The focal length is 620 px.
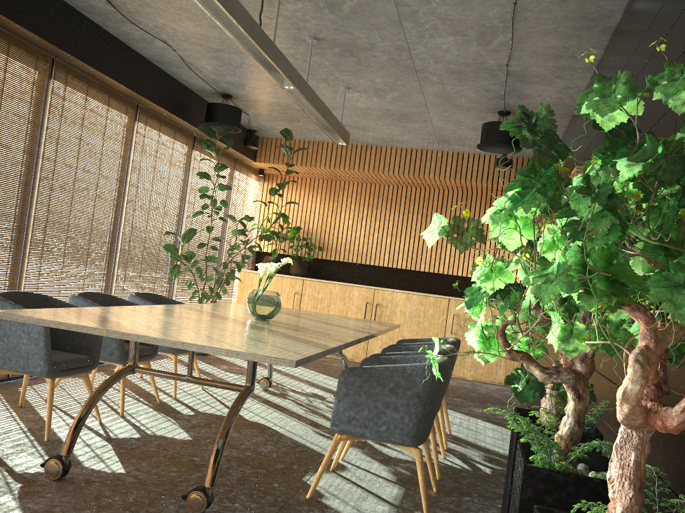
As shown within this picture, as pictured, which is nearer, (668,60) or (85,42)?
(668,60)

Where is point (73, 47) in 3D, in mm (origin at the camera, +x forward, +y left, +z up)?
(5722, 2482, 1923)

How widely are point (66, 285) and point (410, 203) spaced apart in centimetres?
627

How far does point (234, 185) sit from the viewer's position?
33.4 feet

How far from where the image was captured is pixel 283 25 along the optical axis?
5.47 m

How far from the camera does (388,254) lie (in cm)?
1085

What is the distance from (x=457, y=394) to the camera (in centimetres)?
833

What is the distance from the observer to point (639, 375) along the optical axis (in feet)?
4.01

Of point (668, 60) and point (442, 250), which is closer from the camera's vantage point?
point (668, 60)

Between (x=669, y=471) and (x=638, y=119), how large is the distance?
80.6 inches

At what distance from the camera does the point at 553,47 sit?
17.1 ft

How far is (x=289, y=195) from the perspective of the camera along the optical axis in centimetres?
1131

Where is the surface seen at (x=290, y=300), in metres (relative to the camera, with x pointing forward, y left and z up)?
(10.56, 0.89, -0.75)

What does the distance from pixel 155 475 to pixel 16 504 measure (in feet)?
2.79

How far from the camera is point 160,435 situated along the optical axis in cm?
468

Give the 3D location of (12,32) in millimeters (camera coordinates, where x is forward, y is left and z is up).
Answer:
(5270, 2805, 1903)

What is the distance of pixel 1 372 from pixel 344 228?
7.15 m

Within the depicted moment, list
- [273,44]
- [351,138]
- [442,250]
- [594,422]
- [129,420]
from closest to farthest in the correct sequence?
[594,422]
[273,44]
[129,420]
[351,138]
[442,250]

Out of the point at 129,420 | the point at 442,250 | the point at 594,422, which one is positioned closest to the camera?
the point at 594,422

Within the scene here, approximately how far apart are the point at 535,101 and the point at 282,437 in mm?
4343

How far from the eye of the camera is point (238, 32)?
162 inches

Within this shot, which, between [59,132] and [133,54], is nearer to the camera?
[59,132]

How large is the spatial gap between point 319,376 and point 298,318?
270 centimetres
